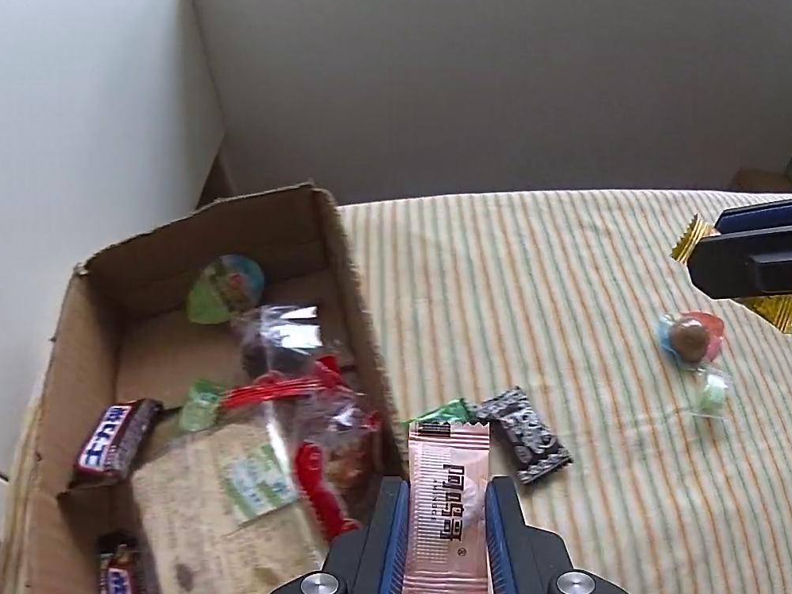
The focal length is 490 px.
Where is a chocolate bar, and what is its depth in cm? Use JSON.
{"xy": [537, 452], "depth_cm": 22.8}
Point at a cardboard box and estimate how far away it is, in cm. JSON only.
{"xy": [127, 341], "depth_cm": 26.3}
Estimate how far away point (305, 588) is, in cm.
7.7
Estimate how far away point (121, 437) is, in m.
0.193
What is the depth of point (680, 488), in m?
0.222
